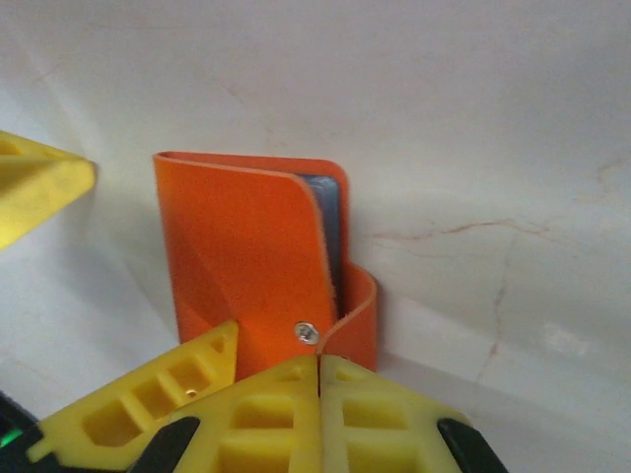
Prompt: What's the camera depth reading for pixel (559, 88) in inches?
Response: Around 3.1 inches

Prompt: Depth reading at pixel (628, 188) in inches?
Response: Around 3.1 inches

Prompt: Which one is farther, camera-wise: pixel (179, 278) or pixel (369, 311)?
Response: Pixel (179, 278)

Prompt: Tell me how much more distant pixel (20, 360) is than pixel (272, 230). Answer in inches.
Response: Around 7.0 inches

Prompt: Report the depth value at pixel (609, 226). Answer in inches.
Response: Around 3.2 inches

